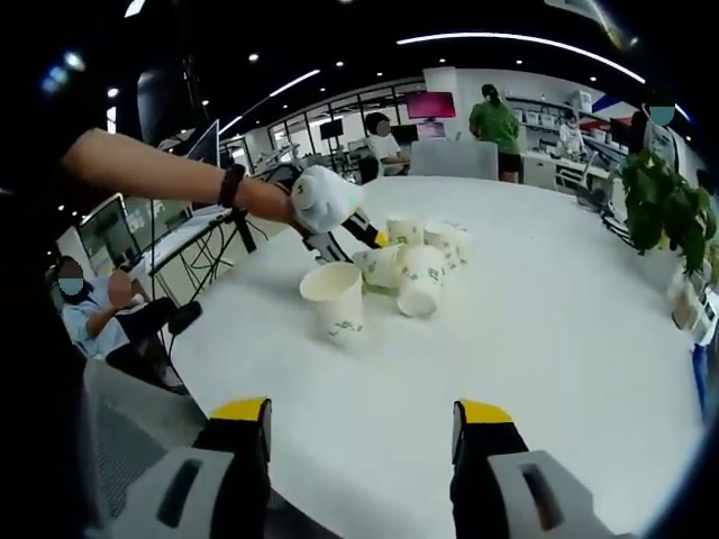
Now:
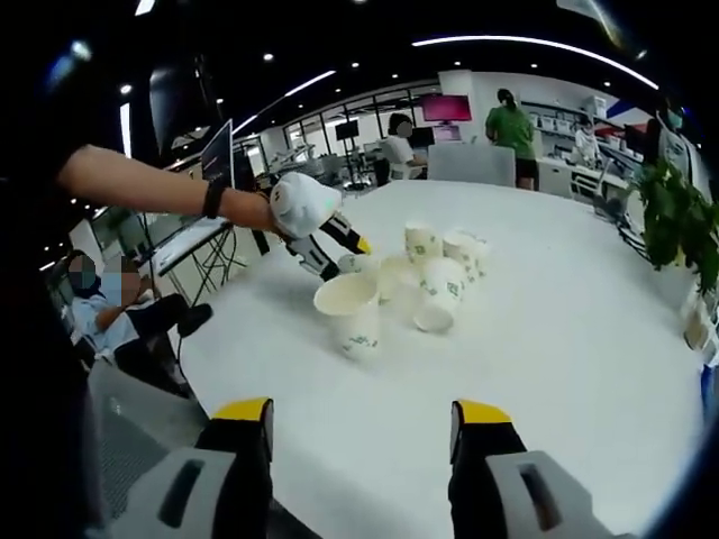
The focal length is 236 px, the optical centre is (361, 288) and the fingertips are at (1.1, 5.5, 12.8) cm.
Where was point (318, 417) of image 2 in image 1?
[308, 405]
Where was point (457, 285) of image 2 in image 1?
[438, 271]
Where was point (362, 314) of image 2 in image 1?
[346, 300]
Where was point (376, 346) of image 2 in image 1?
[361, 331]
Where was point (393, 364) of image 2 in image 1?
[378, 350]
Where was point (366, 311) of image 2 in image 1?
[350, 296]
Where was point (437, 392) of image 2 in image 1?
[421, 379]
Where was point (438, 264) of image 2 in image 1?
[419, 251]
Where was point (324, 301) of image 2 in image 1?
[309, 288]
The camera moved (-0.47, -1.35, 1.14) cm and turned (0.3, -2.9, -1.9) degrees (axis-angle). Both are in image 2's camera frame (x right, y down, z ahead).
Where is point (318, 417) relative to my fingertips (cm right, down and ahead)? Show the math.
Same point in image 1: (308, 405)
Lens distortion: too large to triangulate
Depth by eye ≈ 22.9 cm
Right of the camera ≈ -4.7 cm
Down from the camera ≈ 14.2 cm
Offset = (right, down, depth) - fingertips = (-4.7, 14.2, 22.9) - (1.1, 5.5, 12.8) = (-5.8, 8.7, 10.1) cm
Between the fingers? no
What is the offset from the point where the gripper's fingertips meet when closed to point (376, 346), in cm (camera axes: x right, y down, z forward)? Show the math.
Same point in image 1: (361, 331)
Lens distortion: small
Without the rotation = (361, 331) rotated by (-0.3, 2.9, 1.9) degrees = (372, 333)
Disparity in y = 333 - 346 = -13 px
Pixels from centre = 333 - 288 = 45 px
Depth = (focal length · move down - pixels from centre · move ahead) / disparity = (236 · (-1.35) - 45 · 1.14) / (-13) = (-318.6 - 51.3) / (-13) = -369.9 / (-13) = 28.5 cm
Right of the camera ≈ 2.0 cm
Down from the camera ≈ 7.2 cm
Offset = (right, down, depth) - fingertips = (2.0, 7.2, 28.5) - (1.1, 5.5, 12.8) = (0.9, 1.7, 15.7) cm
Between the fingers? no
